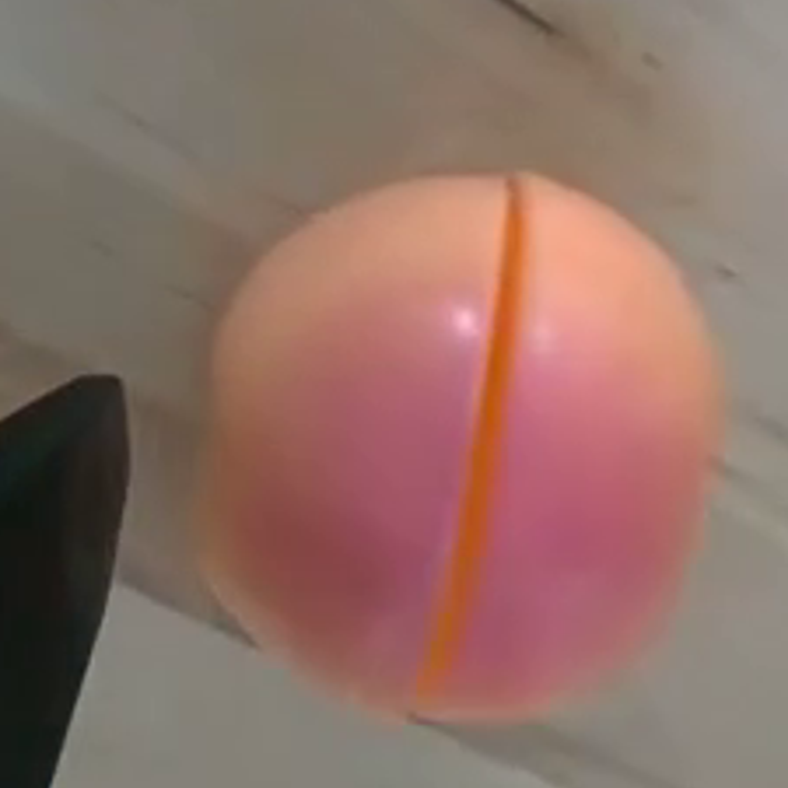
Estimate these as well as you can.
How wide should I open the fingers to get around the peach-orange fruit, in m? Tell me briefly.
Close to 0.052 meters.
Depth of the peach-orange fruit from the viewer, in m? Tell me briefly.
Looks like 0.102 meters.
